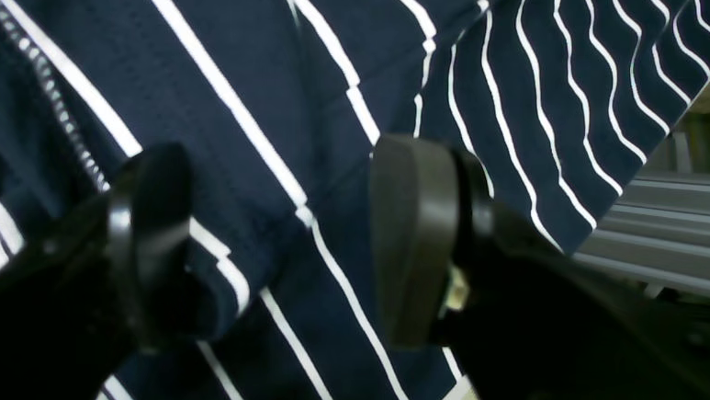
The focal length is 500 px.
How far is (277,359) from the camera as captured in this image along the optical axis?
154 mm

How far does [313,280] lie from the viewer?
15.9cm

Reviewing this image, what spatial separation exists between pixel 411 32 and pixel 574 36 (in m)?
0.110

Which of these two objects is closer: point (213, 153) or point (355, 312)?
point (213, 153)

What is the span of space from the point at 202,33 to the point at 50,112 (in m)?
0.040

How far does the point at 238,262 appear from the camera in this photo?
0.403 feet

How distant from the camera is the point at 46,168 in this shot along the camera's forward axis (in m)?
0.105

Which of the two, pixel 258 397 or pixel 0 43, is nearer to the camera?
pixel 0 43

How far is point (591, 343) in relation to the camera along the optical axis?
0.224ft

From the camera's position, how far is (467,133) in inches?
7.82

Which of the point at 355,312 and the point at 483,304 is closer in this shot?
the point at 483,304

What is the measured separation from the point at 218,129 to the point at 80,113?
32 millimetres

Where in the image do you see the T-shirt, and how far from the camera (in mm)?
(245, 2), 125 mm

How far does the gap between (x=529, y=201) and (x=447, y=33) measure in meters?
0.091

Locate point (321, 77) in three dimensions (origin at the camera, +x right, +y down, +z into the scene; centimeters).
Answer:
(-1.0, -3.6, 14.6)

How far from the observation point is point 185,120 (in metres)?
0.119

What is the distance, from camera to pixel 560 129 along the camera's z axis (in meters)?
0.235

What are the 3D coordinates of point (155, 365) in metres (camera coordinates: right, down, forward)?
(-0.054, 0.045, 0.129)
